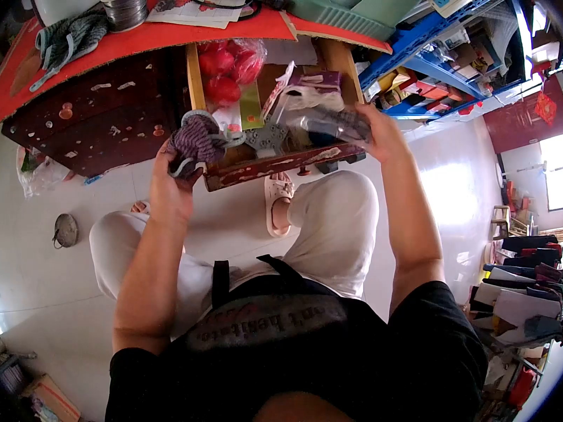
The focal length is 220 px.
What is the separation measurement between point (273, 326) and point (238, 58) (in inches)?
16.23

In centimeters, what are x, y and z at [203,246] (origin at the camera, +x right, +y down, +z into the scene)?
(-26.6, 12.4, 70.4)

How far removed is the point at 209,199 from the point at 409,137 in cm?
136.7

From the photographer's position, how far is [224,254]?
0.72 metres

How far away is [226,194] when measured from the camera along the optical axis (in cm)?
74.3

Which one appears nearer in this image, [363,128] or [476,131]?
[363,128]

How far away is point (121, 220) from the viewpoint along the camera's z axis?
0.969ft

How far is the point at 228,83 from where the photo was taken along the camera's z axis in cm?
30.9

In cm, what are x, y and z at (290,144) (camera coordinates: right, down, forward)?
(1.9, -14.3, 44.7)

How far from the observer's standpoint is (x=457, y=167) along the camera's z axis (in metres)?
1.32

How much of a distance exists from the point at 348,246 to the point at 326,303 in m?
0.18

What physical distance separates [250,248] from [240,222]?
101 mm

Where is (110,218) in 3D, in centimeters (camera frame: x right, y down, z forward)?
(-29.0, 1.6, 28.3)

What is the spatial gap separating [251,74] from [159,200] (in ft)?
0.83

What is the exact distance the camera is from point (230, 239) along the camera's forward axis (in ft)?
2.44

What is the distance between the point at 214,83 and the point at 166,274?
31.2 cm

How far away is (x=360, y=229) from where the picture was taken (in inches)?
15.62

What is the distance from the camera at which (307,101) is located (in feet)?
1.01

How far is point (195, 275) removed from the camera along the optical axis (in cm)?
35.3

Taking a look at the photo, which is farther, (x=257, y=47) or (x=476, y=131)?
(x=476, y=131)
